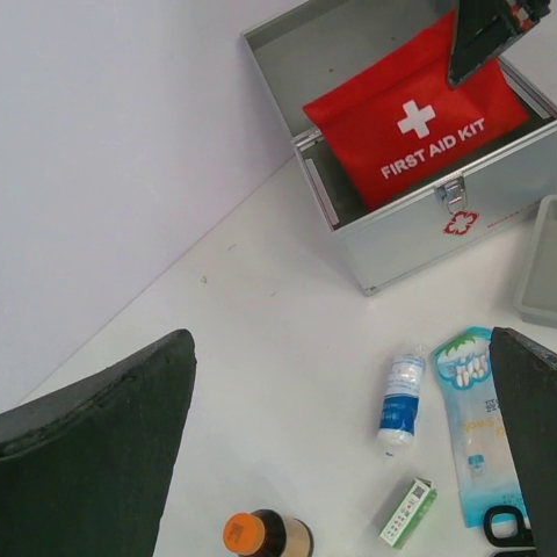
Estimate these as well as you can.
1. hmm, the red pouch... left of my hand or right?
right
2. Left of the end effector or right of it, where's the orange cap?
left
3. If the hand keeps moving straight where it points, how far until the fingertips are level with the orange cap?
1.5 cm
